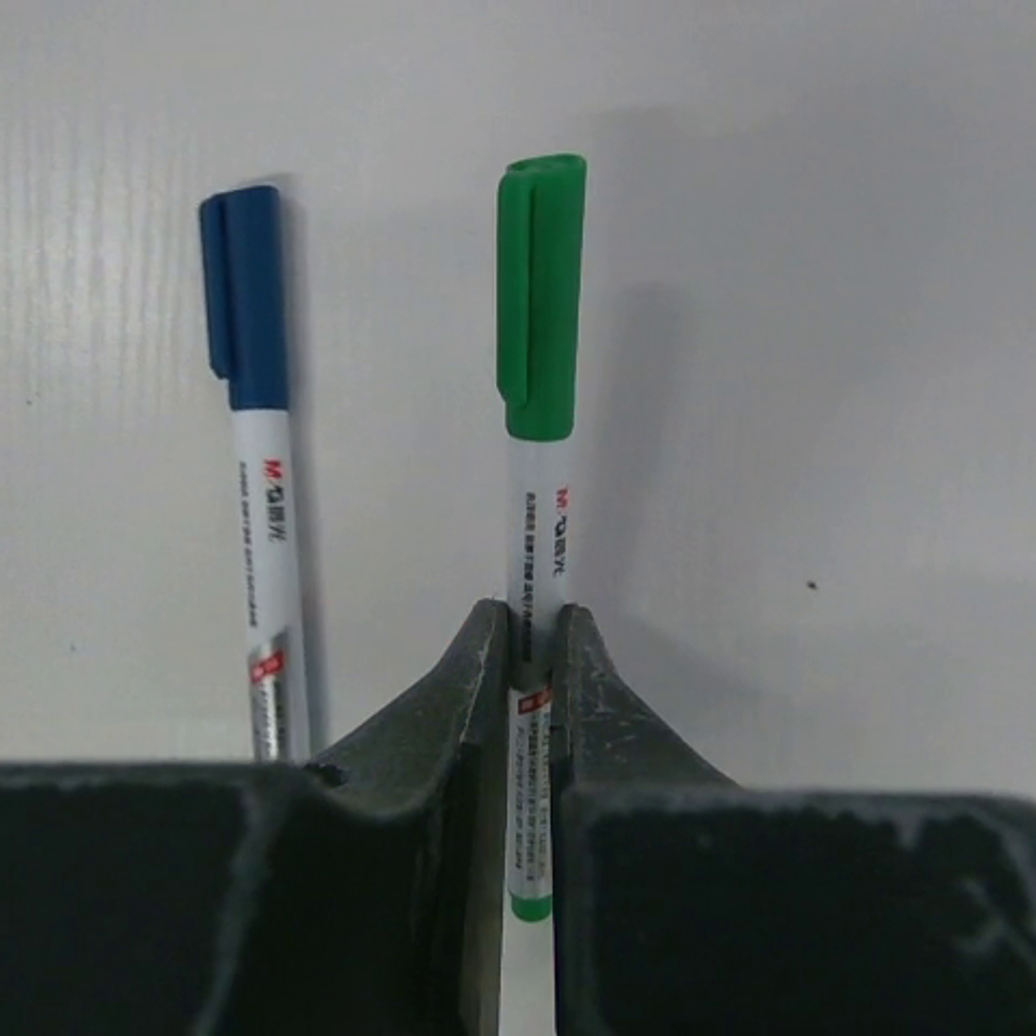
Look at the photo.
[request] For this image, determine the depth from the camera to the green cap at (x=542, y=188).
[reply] 11.7 centimeters
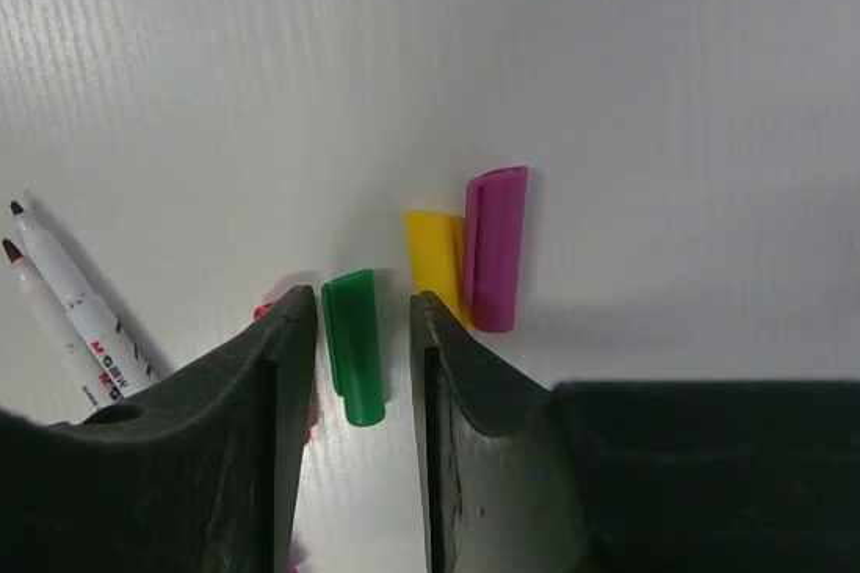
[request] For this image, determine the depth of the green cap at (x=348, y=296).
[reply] 15.9 centimeters
